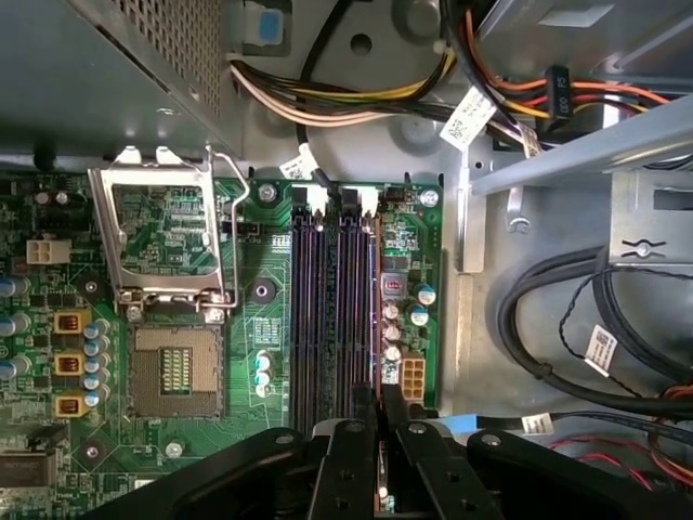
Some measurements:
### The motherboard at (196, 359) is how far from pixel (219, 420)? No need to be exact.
30 millimetres.

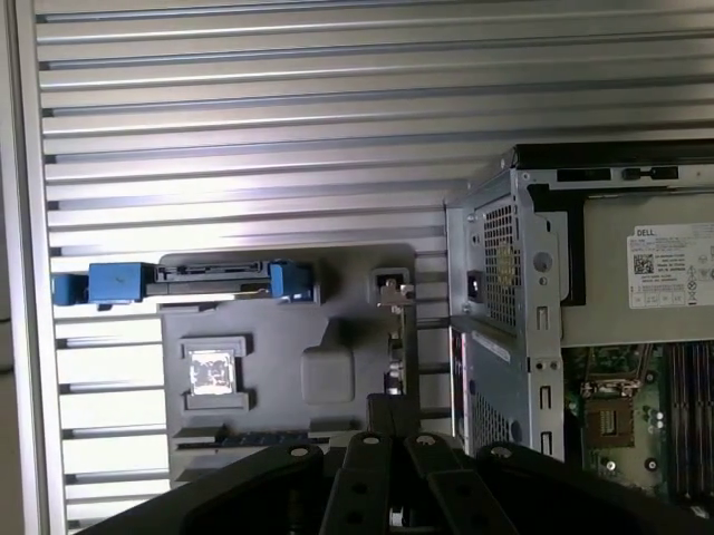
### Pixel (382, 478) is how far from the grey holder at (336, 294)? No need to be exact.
282 millimetres.

